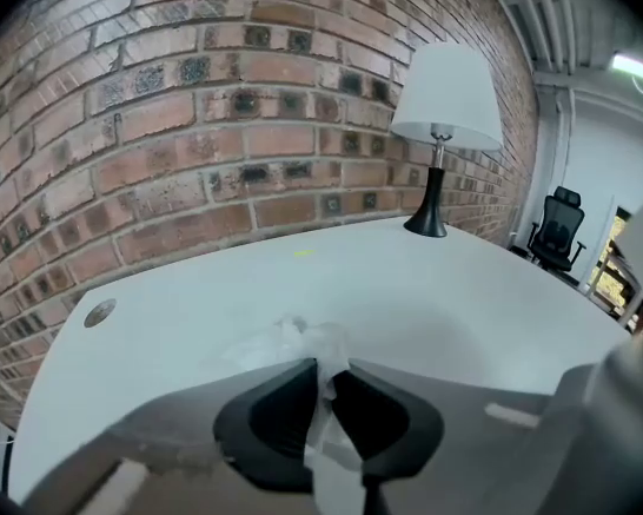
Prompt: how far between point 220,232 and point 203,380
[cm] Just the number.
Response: 23.8

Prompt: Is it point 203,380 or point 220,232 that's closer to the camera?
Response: point 203,380

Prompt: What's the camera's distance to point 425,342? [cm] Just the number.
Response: 12.7

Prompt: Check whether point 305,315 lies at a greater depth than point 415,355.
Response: Yep

